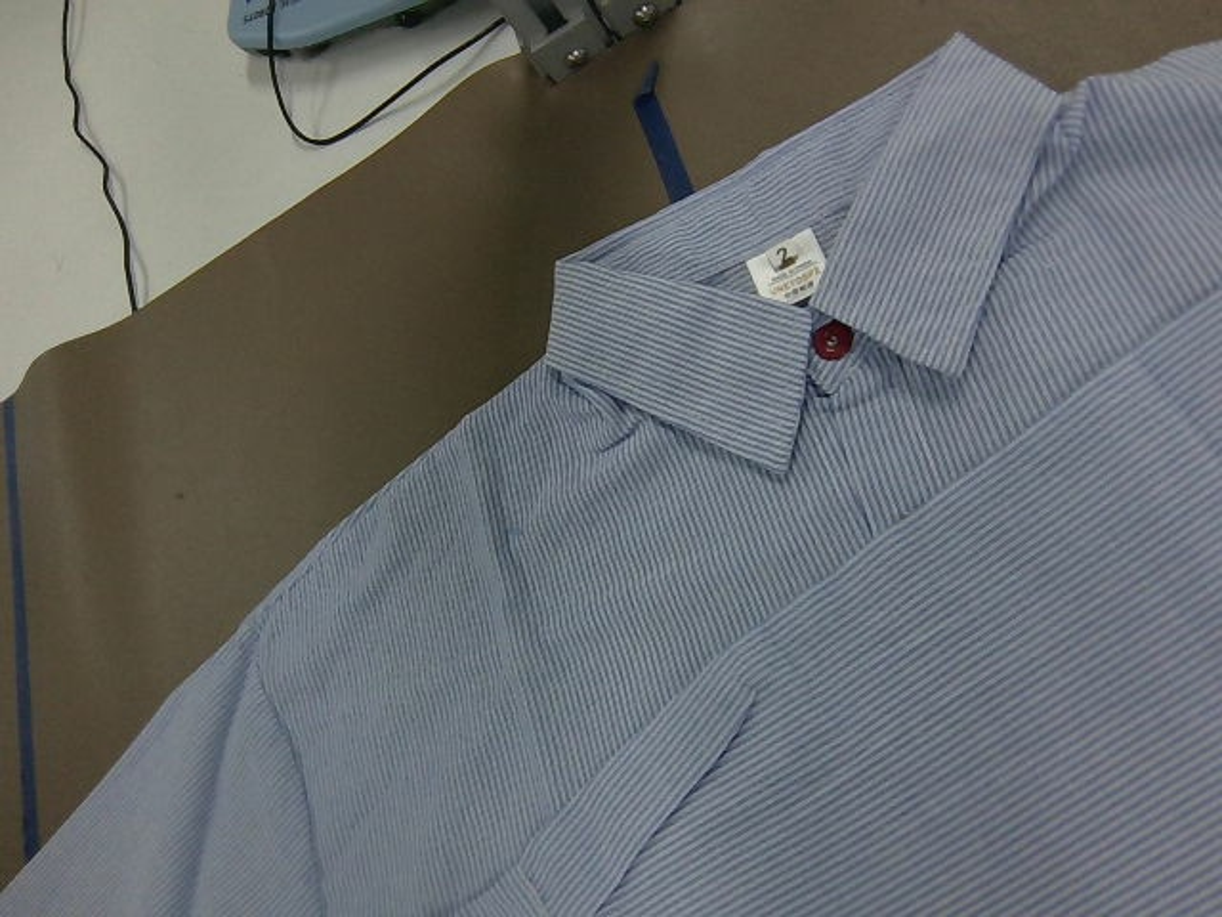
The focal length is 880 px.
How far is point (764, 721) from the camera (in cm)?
28.3
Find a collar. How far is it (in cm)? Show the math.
Pixel: (927, 161)
Opposite edges: (620, 397), (1035, 158)
Apparent span = √((1035 − 620)² + (397 − 158)²) = 479 px
Actual span ≈ 15.8 cm
Depth = focal length × actual span ÷ apparent span = 880 × 15.8 ÷ 479 = 29.0 cm
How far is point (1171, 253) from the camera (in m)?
0.264
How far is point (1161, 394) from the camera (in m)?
0.256
